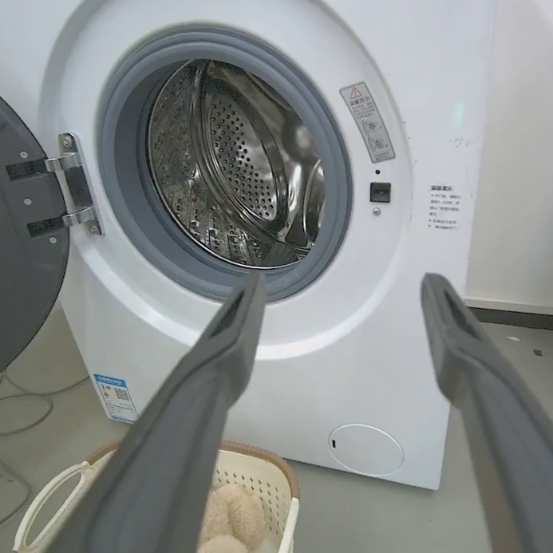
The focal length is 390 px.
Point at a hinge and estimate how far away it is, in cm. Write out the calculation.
Location: (66, 164)
Edge pixels: (58, 141), (80, 224)
Size in the image = √((80 − 58)² + (224 − 141)²) = 86 px
Physical size ≈ 11.0 cm
Depth = focal length × physical size / size in the image = 390 × 11.0 / 86 = 49.9 cm
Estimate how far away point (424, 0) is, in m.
0.327
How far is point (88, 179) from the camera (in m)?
0.520
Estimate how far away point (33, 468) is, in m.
0.676
